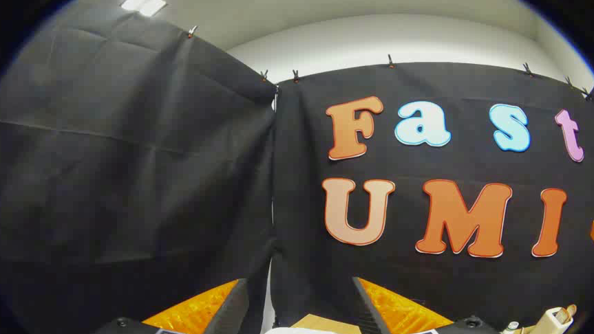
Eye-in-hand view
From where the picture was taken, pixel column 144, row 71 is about 58.0cm away.
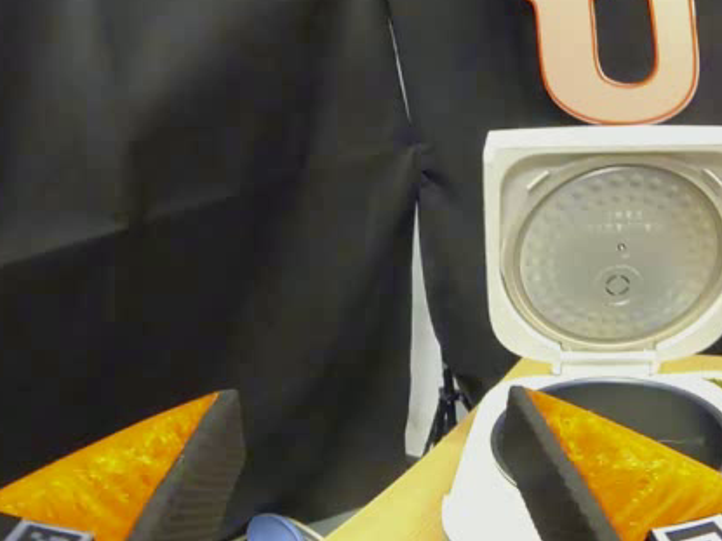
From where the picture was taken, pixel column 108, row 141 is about 60.5cm away.
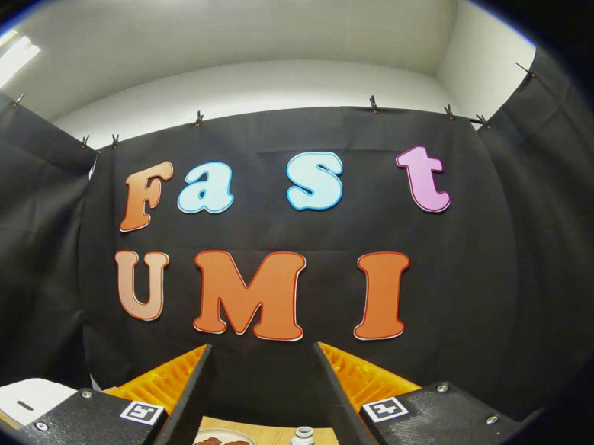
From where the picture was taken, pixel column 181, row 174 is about 93.1cm away.
